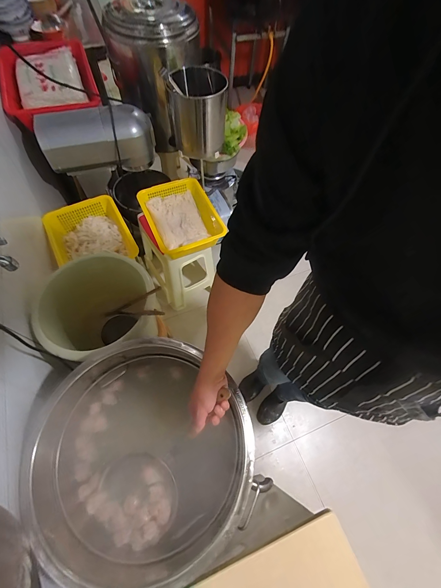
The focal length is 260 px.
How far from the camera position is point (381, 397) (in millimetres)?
438

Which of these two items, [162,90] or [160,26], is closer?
[160,26]

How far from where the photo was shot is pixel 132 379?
27.44 inches

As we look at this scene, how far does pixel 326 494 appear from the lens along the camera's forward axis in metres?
1.161

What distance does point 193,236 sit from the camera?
3.874ft

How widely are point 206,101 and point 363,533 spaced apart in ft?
5.898

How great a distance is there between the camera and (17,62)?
0.986 m

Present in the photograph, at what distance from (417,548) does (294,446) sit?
1.904 ft

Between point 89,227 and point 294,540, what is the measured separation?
1.166 meters

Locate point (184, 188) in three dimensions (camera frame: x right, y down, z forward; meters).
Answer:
(-0.172, -0.505, 1.257)

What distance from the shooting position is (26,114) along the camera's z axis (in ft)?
3.476

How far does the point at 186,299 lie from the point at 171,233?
1.447ft

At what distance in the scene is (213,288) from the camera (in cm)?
43.8

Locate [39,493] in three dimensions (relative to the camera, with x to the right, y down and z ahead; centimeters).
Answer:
(-39.6, 43.5, 57.5)

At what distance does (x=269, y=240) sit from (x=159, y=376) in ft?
1.780

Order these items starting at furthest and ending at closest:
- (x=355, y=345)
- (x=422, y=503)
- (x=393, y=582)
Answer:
1. (x=422, y=503)
2. (x=393, y=582)
3. (x=355, y=345)

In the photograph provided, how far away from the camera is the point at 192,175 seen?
146.7 centimetres

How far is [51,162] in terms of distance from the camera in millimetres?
1099

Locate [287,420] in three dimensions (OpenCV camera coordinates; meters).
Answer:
(0.321, 0.603, 1.256)

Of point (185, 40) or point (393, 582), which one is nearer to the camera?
point (393, 582)

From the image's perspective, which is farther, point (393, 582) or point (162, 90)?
point (162, 90)

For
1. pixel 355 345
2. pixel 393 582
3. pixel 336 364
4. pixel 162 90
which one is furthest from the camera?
pixel 162 90

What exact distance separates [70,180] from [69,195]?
0.100 metres
